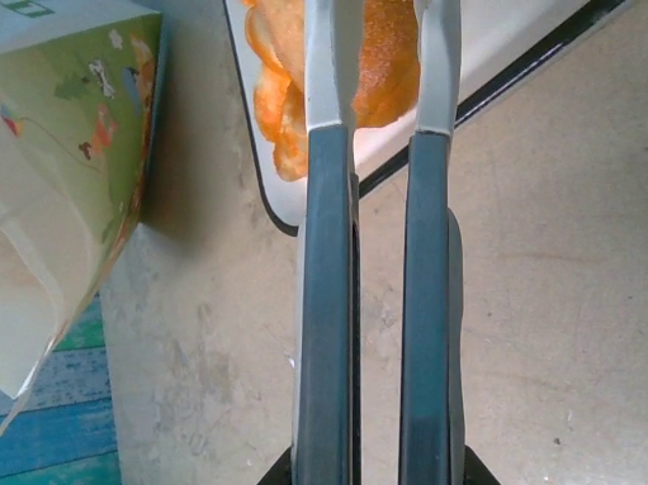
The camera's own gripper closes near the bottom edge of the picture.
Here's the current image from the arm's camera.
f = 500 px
Input: What lateral offset separates the brown loaf from the gripper's fingertips? Roughly is fine. Tell me briefly.
Output: Approximately 42 mm left.
Input: How far to the side of the end effector does the white bag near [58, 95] lie? Roughly is fine. Tell me briefly.
Output: From here, 202 mm left.
Input: My hand camera: how far up or down to the brown loaf from my aim? Roughly is fine. Tell me briefly.
Output: 81 mm up.
